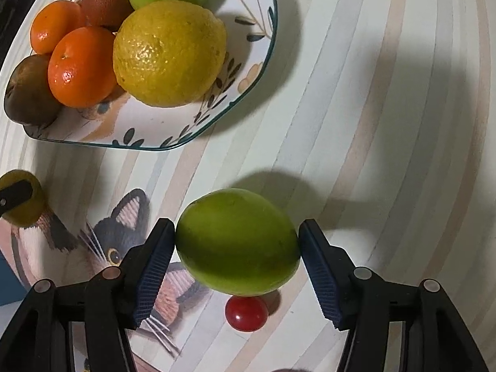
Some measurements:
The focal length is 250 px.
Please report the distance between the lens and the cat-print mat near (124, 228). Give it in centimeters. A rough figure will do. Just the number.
17
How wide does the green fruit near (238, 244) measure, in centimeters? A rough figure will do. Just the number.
5
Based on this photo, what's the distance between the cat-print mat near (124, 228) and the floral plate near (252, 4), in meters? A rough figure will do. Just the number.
0.18
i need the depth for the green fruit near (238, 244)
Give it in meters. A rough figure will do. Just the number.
0.09
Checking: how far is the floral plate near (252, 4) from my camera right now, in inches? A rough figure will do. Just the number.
5
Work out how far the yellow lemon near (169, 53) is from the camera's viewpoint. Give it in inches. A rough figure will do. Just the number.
4
